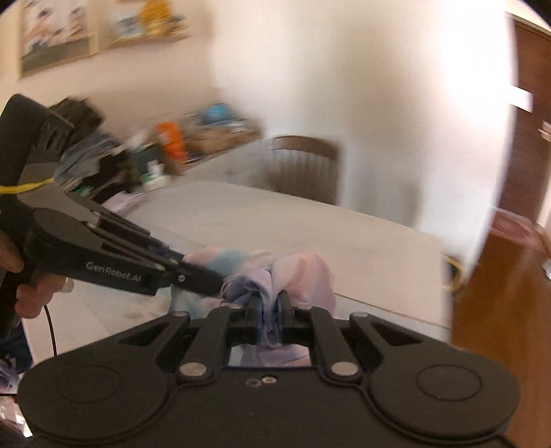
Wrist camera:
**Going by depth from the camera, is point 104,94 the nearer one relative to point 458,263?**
yes

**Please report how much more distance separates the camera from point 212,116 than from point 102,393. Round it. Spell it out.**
one hundred twenty-seven centimetres

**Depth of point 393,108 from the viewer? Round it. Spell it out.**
ninety-four centimetres

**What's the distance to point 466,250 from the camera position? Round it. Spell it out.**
one hundred three centimetres

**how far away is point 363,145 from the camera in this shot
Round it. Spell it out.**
one hundred eleven centimetres

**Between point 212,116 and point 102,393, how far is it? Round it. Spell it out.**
one hundred forty-eight centimetres

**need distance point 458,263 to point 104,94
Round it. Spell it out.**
one hundred ninety-two centimetres

